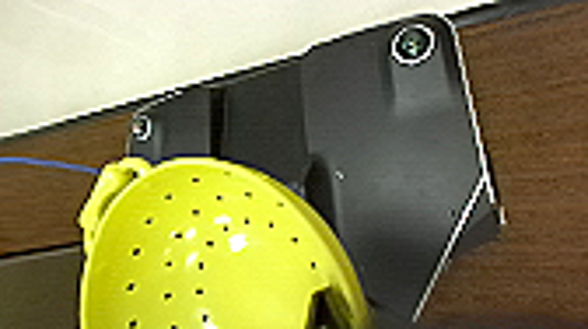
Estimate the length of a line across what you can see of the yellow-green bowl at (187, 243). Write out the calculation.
Actual size: about 11.9 cm
Opposite edges: (85, 243), (337, 243)
Apparent size = 337 - 85 = 252 px
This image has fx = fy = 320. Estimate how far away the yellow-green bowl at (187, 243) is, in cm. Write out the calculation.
Depth = focal length * actual size / apparent size = 320 * 11.9 / 252 = 15.1 cm
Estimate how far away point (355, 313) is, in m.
0.11
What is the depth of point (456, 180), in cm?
38.5
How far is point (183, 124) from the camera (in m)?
0.63
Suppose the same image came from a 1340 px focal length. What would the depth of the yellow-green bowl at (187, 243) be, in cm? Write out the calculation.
Depth = focal length * actual size / apparent size = 1340 * 11.9 / 252 = 63.3 cm
